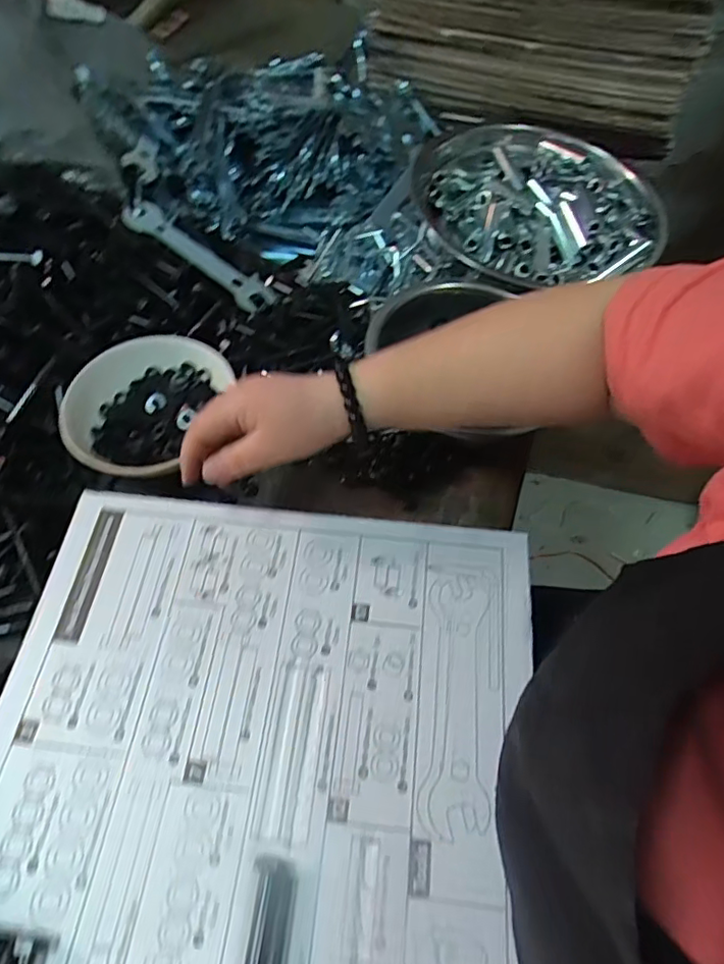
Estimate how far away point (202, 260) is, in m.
0.538
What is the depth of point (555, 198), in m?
0.586
